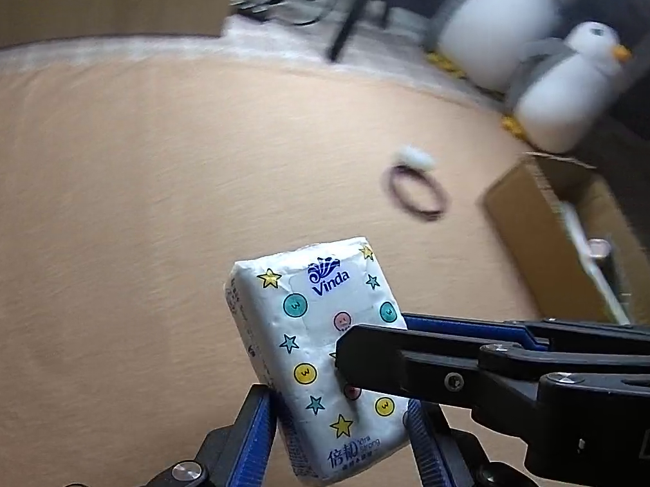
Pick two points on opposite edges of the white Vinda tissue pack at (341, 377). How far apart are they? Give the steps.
Actual size ~ 7.1 cm
Edge pixels: (291, 250), (376, 464)
Size in the image = sqrt((376 - 291)**2 + (464 - 250)**2) = 230 px
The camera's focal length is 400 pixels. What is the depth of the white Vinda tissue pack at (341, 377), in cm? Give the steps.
Distance from the camera = focal length * actual size / size in the image = 400 * 7.1 / 230 = 12.3 cm
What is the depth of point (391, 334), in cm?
10.1
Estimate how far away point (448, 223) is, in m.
0.306
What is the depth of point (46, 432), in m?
0.130
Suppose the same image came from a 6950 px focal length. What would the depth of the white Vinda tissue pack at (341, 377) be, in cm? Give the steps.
Distance from the camera = focal length * actual size / size in the image = 6950 * 7.1 / 230 = 214.5 cm
